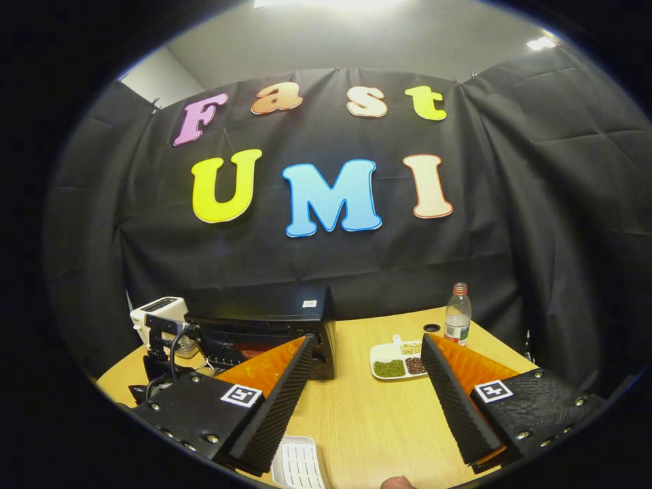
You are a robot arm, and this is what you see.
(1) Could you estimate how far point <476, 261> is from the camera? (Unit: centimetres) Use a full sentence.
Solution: The distance between the lens and point <476, 261> is 68.5cm.
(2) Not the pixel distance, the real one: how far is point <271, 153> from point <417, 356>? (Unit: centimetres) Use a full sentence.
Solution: The 3D distance between point <271, 153> and point <417, 356> comes to 86.4cm.
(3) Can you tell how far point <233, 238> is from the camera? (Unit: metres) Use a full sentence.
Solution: The distance between the lens and point <233, 238> is 0.753m.
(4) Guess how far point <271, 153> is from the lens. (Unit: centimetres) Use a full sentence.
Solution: The estimated depth of point <271, 153> from the camera is 73.9cm.
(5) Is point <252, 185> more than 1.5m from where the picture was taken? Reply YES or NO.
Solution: NO.
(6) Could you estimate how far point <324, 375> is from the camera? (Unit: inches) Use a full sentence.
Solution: The camera sees point <324, 375> at a depth of 15.5in.
